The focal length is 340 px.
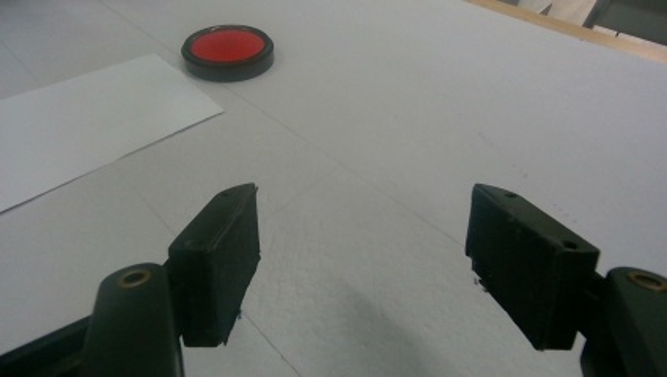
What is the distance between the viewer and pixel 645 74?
0.285m

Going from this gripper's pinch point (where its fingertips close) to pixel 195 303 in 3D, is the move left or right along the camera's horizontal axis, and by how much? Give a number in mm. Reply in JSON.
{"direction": "left", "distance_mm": 37}

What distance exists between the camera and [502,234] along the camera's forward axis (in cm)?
8.4

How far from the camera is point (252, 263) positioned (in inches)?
3.67

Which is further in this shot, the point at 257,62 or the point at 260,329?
the point at 257,62

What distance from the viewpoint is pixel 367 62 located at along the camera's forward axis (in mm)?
278

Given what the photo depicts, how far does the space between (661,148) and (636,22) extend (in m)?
1.408

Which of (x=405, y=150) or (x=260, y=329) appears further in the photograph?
(x=405, y=150)

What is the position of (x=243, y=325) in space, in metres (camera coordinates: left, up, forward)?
(0.035, -0.054, 0.134)

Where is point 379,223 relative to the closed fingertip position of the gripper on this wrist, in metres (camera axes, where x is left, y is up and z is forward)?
(-0.015, -0.011, 0.058)

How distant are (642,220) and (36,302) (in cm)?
28.8

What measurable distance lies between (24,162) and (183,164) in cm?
8.6

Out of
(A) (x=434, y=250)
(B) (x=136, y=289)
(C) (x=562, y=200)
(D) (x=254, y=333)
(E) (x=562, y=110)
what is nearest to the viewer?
(B) (x=136, y=289)

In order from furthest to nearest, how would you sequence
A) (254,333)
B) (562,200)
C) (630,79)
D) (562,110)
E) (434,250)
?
(630,79), (562,110), (562,200), (434,250), (254,333)

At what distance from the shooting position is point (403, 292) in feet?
0.481

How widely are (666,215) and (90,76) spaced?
37.3 cm

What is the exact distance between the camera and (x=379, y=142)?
212 mm

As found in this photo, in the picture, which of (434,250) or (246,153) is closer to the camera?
(434,250)

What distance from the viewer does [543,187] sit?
7.59 inches

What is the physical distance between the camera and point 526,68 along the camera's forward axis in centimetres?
28.3

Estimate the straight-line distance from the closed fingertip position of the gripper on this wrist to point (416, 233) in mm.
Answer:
66

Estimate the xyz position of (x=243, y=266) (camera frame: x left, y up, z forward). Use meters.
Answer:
(0.022, -0.020, 0.085)

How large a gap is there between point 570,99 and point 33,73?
39.4 centimetres

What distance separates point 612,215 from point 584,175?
30 mm

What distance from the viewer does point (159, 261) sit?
5.94 inches

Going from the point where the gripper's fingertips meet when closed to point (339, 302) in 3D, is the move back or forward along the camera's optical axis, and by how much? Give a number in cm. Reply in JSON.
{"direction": "forward", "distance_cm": 3.0}

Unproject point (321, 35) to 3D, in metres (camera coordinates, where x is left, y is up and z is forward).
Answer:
(0.010, 0.138, 0.307)
